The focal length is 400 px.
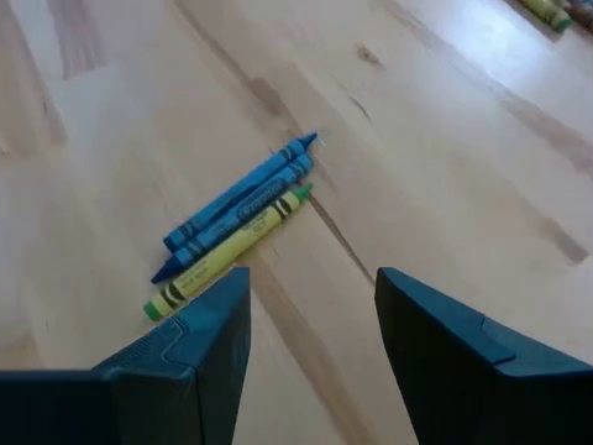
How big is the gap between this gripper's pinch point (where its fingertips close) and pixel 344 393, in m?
0.06

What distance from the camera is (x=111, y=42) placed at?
25.3cm

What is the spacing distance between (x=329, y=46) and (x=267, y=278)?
15.5 cm

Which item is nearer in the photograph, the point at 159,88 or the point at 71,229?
the point at 71,229

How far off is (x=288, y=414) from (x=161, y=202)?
0.11 meters

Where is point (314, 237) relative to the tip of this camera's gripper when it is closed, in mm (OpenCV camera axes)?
(1, -12, 73)

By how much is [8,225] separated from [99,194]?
0.147 ft

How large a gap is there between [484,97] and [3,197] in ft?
0.85

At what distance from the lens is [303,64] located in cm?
23.8

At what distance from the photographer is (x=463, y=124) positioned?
0.21m

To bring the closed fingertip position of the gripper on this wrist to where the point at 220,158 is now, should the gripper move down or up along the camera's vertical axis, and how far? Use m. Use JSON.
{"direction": "up", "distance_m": 0.051}

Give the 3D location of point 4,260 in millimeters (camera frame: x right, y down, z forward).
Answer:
(-135, 17, 179)

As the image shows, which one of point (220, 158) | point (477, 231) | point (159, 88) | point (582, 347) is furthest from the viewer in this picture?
point (159, 88)

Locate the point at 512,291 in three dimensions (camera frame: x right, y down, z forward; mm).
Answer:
(90, 29, 169)

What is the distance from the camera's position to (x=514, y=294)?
0.17 metres

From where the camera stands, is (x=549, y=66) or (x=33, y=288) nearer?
(x=33, y=288)

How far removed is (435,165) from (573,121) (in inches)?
3.20

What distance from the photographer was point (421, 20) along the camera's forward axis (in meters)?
0.26

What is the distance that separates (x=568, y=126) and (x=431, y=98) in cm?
7.1

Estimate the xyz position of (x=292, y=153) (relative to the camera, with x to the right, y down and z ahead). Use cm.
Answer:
(-0.2, -3.4, 19.8)

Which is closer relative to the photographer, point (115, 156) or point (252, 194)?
point (252, 194)

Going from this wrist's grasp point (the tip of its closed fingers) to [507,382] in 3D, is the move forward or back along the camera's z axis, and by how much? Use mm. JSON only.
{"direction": "back", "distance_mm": 52}

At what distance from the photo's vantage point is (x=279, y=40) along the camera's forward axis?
249 millimetres

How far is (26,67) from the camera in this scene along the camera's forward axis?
243mm

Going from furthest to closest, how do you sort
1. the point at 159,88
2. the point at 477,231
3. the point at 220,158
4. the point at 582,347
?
the point at 159,88
the point at 220,158
the point at 477,231
the point at 582,347

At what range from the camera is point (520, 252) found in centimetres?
17.7

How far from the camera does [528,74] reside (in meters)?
0.23
